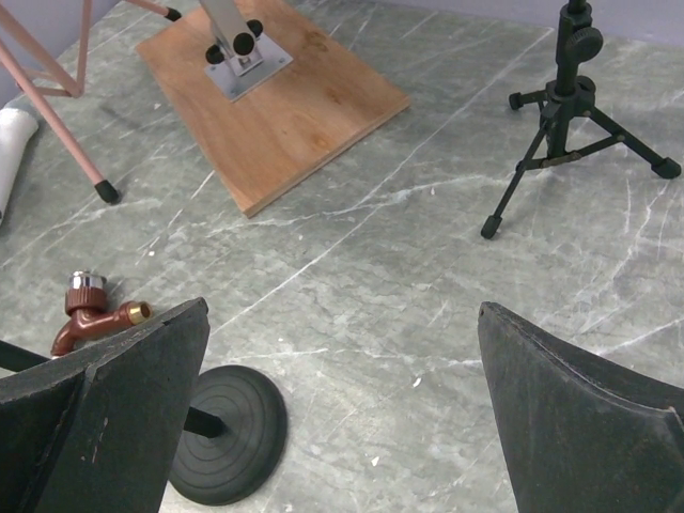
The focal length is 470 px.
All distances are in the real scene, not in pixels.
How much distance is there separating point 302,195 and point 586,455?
442 mm

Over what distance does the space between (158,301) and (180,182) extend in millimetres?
161

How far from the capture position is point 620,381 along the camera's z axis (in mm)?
81

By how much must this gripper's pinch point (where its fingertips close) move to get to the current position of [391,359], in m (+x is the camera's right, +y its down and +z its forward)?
(0.042, 0.067, 0.233)

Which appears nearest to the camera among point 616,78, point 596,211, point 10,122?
point 596,211

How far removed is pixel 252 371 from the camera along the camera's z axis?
40.3 cm

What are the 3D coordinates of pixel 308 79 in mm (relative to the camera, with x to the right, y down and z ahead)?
(-42, -219, 575)

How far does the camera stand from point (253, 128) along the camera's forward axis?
0.558 metres

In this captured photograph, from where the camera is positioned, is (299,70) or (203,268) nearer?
(203,268)

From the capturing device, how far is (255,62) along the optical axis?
61.3 cm

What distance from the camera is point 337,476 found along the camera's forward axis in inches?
13.80

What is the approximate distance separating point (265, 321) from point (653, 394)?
38.5cm

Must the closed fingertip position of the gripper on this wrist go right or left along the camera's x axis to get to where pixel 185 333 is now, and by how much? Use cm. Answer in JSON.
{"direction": "left", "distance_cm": 4.4}

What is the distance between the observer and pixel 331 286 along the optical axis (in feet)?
1.422

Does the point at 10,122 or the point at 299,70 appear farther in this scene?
the point at 10,122

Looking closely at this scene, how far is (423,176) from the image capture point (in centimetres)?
46.5

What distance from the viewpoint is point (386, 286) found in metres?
0.417

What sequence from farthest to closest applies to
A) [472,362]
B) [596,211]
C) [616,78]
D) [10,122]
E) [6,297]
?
[10,122] → [6,297] → [616,78] → [596,211] → [472,362]

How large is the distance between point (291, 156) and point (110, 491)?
45.1 cm

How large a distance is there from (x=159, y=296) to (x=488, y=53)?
0.454 metres

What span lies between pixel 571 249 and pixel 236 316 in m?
0.307

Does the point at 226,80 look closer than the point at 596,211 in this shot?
No

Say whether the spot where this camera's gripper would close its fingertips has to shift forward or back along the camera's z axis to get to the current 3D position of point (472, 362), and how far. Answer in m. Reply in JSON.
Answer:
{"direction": "forward", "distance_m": 0.212}

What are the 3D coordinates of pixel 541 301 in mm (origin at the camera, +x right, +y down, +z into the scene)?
(161, 37, 369)

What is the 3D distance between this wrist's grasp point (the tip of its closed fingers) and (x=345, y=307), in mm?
271

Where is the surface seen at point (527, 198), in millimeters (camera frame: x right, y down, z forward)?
(170, -53, 419)

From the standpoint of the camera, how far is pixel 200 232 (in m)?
0.518
